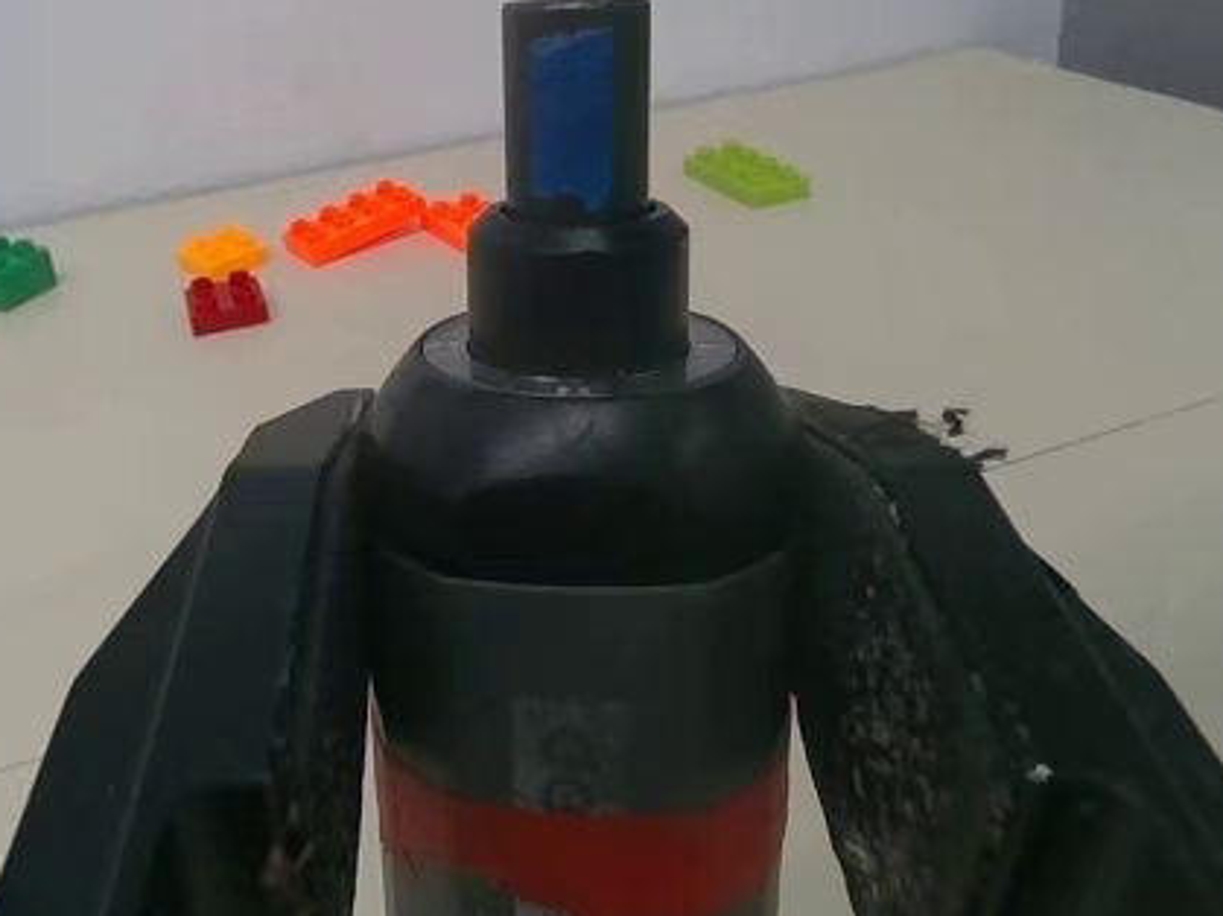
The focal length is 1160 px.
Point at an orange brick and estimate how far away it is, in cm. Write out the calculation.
Position in the image: (377, 214)
Endpoints: (292, 252), (419, 194)
Span in pixels = sqrt((419 - 292)^2 + (252 - 194)^2) = 140 px
Actual span: about 6.5 cm
Depth = focal length * actual span / span in pixels = 1160 * 6.5 / 140 = 53.9 cm
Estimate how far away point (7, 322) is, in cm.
48.8
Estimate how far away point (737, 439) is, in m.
0.080
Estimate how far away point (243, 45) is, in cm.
60.0
